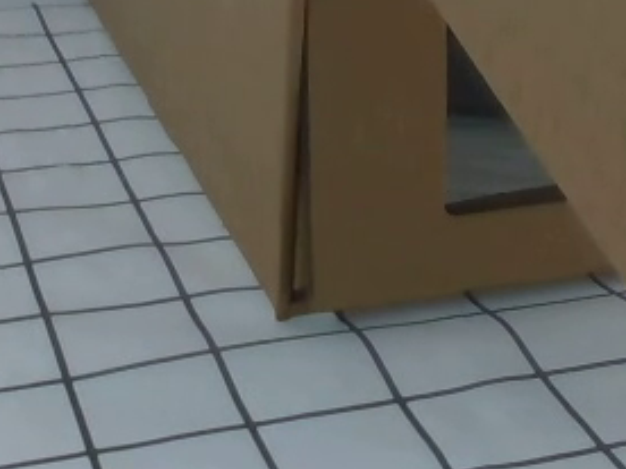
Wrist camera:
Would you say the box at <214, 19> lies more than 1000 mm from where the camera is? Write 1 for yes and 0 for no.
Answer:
0
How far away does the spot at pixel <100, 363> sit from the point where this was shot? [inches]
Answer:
Its depth is about 16.7 in.
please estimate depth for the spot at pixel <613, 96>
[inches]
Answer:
That's 10.2 in.
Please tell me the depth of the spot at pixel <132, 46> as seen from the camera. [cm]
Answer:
Its depth is about 62.0 cm.
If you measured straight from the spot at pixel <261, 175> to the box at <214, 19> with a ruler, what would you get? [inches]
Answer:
Just about 2.5 in.
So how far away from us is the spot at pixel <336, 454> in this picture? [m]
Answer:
The camera is 0.389 m from the spot at pixel <336, 454>.
